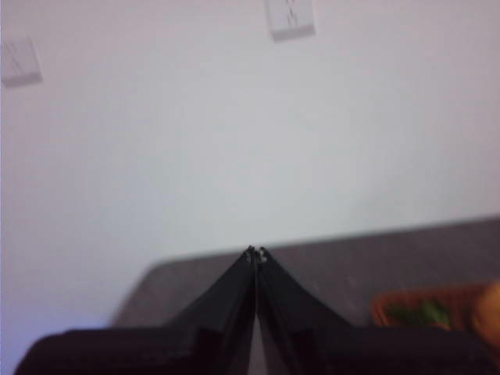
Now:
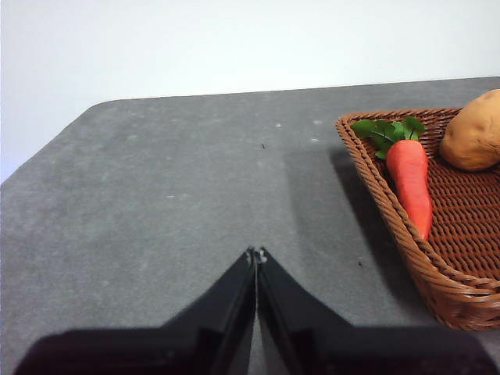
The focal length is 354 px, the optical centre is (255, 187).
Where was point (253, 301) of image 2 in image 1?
on the gripper
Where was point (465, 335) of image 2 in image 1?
on the gripper
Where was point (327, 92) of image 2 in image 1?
[358, 243]
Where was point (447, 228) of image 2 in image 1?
out of view
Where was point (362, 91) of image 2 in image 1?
[389, 239]
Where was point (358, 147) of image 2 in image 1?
hidden
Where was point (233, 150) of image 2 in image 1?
hidden
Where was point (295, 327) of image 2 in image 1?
on the gripper
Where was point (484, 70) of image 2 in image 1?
out of view
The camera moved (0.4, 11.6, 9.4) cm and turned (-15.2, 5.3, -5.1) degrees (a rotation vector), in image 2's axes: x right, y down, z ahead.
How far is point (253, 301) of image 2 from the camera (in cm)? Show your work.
In image 1: it moves with the camera, so can't triangulate
Depth by eye ≈ 11.7 cm
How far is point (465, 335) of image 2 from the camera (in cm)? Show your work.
In image 1: it moves with the camera, so can't triangulate
Depth by eye ≈ 5.6 cm
